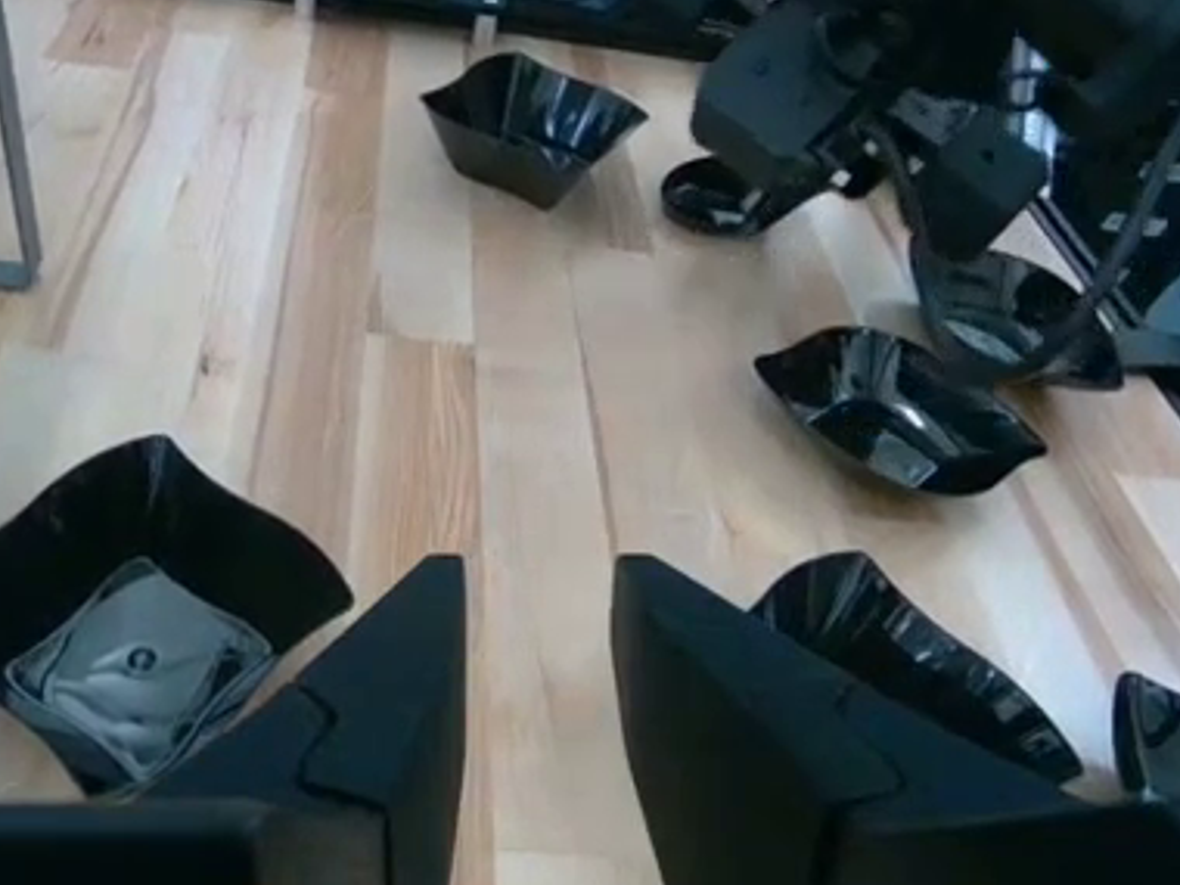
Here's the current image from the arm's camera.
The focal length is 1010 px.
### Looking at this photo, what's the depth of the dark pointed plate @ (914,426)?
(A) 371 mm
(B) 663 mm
(A)

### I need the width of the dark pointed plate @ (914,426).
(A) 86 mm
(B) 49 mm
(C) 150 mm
(A)

